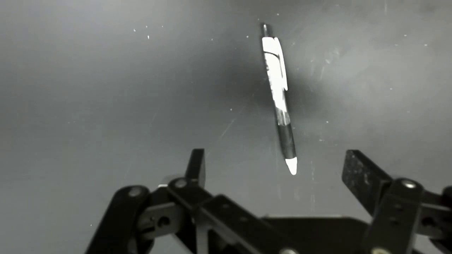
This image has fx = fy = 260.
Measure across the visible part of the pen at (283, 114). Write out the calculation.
Actual size: about 14.6 cm
Endpoints: (267, 25), (295, 174)
Size in the image = sqrt((295 - 267)^2 + (174 - 25)^2) = 152 px
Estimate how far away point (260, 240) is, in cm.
7.5
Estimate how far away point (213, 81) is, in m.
0.235
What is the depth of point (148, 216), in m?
0.107
